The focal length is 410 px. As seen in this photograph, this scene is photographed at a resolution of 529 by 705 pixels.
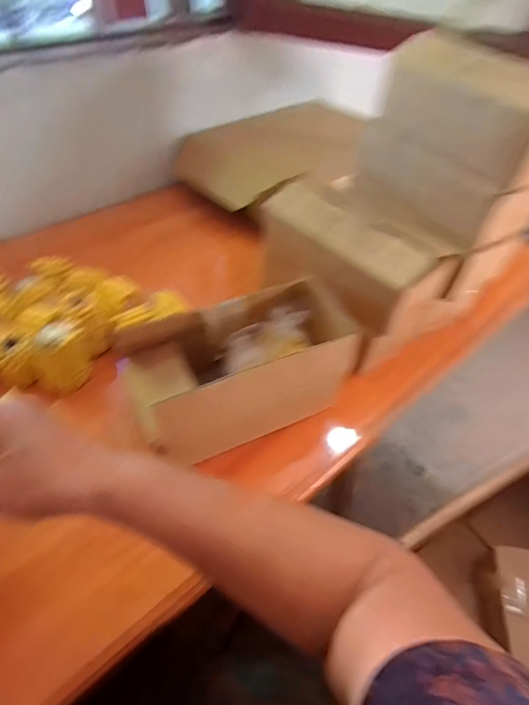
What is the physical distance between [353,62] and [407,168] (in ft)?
1.736

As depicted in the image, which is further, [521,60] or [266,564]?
[521,60]

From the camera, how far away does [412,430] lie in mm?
1336

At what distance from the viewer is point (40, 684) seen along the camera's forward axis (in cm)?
31.4

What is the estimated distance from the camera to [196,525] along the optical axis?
26.2 centimetres

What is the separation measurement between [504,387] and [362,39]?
1278 mm

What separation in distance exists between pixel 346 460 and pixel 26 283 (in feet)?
1.574

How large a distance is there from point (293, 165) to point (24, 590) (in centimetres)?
69.8

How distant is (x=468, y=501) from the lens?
54.3cm

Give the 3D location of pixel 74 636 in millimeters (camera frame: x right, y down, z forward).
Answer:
(-157, 233, 336)

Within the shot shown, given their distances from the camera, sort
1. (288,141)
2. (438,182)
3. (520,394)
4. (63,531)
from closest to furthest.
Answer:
(63,531) → (438,182) → (288,141) → (520,394)

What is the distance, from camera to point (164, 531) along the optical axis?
0.858ft

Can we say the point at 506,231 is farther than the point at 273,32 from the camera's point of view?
No

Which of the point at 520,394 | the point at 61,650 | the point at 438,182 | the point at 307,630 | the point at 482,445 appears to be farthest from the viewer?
the point at 520,394

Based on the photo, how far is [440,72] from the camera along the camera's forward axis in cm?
44.4

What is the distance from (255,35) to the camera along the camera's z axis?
75.6 cm

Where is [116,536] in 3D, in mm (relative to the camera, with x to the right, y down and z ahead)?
(-140, 174, 386)

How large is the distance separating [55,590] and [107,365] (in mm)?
249

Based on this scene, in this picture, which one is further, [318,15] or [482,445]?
[482,445]

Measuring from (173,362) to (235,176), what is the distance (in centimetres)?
44.1

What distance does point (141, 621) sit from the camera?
0.347 metres

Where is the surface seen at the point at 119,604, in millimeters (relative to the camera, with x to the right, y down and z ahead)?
(-126, 218, 354)

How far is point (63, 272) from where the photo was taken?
0.582 m
